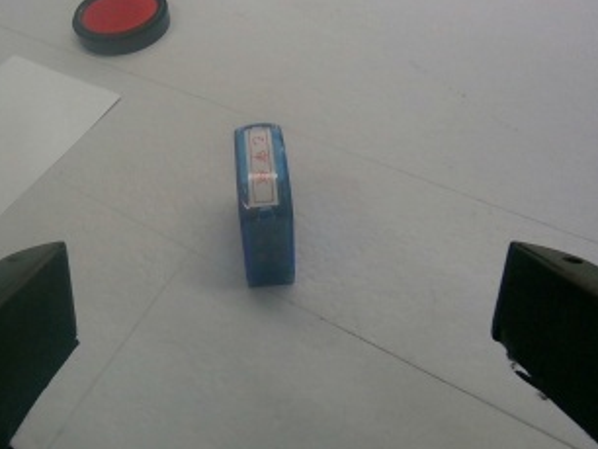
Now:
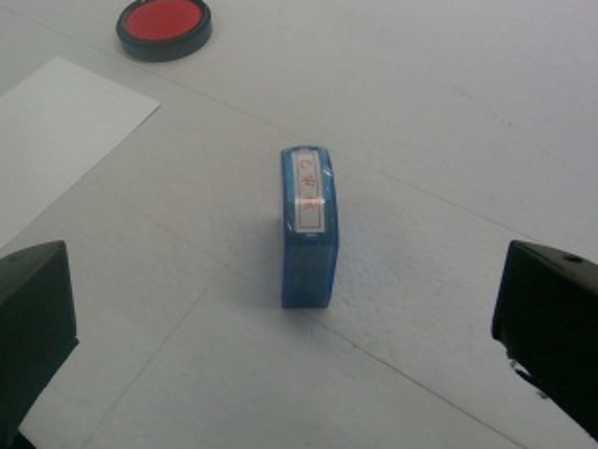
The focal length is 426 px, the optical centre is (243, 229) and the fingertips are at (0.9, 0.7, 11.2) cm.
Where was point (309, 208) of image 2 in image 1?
[262, 183]
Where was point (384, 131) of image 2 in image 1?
[341, 109]
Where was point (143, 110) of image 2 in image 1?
[103, 103]
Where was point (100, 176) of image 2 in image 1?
[63, 171]
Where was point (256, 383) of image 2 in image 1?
[226, 362]
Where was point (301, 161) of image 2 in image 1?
[253, 137]
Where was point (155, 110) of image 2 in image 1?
[115, 102]
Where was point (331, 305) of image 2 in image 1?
[297, 281]
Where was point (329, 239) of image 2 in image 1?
[284, 211]
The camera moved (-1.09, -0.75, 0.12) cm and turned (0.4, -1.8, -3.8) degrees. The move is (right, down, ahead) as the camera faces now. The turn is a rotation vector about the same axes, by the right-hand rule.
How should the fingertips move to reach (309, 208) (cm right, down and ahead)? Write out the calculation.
In image 1: (262, 183)
Lens distortion: small
Corrected for the turn = (262, 183) rotated by (-0.4, 1.8, 3.8) degrees = (278, 188)
Disparity in x = 278 - 309 = -31 px
Pixels from centre = 278 - 243 = 35 px
Depth = (focal length × move right - pixels from centre × move ahead) / disparity = (426 × (-1.09) - 35 × 0.12) / (-31) = (-464.34 - 4.2) / (-31) = -468.54 / (-31) = 15.1 cm
Right of the camera = (x - centre x) × depth / focal length = (309 - 243) × 15.1 / 426 = 2.3 cm
Down from the camera = (y - centre y) × depth / focal length = (208 - 229) × 15.1 / 426 = -0.7 cm
From the fingertips = (right, down, depth) - fingertips = (2.3, -0.7, 15.1) - (0.9, 0.7, 11.2) = (1.4, -1.4, 3.9) cm
Between the fingers? no
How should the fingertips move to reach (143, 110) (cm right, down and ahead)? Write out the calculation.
In image 1: (103, 103)
Lens distortion: small
Corrected for the turn = (103, 103) rotated by (-0.4, 1.8, 3.8) degrees = (126, 99)
Disparity in x = 126 - 143 = -17 px
Pixels from centre = 126 - 243 = -117 px
Depth = (focal length × move right - pixels from centre × move ahead) / disparity = (426 × (-1.09) - (-117) × 0.12) / (-17) = (-464.34 - (-14.04)) / (-17) = -450.3 / (-17) = 26.5 cm
Right of the camera = (x - centre x) × depth / focal length = (143 - 243) × 26.5 / 426 = -6.2 cm
Down from the camera = (y - centre y) × depth / focal length = (110 - 229) × 26.5 / 426 = -7.4 cm
From the fingertips = (right, down, depth) - fingertips = (-6.2, -7.4, 26.5) - (0.9, 0.7, 11.2) = (-7.1, -8.1, 15.3) cm
Between the fingers? no
